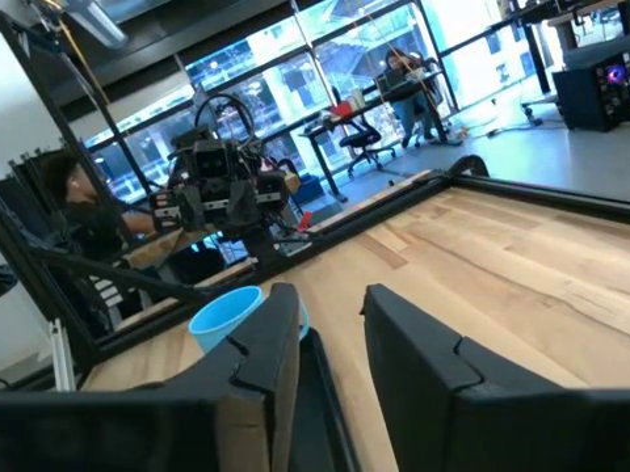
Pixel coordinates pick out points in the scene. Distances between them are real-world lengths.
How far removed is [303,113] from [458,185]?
154.32 inches

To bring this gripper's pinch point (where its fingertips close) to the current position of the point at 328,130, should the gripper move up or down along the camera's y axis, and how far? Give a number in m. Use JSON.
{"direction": "up", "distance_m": 1.125}

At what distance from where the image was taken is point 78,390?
2.226 feet

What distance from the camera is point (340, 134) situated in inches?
178.86

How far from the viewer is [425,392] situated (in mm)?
68

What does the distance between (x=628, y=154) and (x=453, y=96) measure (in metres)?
2.30

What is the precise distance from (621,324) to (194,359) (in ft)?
1.62

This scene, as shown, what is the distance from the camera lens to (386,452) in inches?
13.28

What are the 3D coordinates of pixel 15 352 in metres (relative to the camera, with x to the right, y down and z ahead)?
(-2.671, 1.035, 3.681)

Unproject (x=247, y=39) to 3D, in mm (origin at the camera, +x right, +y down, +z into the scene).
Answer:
(-683, -1979, 4269)

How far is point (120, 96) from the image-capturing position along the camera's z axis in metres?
4.15

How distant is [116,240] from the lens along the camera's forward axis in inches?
77.16

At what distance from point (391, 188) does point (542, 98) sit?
3.77 meters

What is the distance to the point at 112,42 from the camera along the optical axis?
3703 mm

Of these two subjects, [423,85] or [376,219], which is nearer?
[376,219]

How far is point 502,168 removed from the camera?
3.31 m

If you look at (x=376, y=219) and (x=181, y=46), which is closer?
(x=376, y=219)

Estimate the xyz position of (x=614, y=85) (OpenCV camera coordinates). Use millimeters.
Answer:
(2070, -1038, 2989)

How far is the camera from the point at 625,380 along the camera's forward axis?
29.1 centimetres

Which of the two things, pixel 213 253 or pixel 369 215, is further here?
pixel 213 253

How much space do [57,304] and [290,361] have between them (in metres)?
0.76

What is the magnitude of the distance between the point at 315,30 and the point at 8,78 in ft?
9.56

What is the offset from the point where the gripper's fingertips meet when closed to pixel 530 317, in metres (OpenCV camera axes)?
(0.187, 0.055, 0.278)

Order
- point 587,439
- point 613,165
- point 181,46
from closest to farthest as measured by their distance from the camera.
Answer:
point 587,439
point 613,165
point 181,46

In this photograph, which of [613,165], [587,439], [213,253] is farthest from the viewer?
[613,165]

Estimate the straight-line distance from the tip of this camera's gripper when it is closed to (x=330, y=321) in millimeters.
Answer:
450

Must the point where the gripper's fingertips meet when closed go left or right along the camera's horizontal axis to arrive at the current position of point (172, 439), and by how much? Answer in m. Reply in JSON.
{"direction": "left", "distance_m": 0.019}
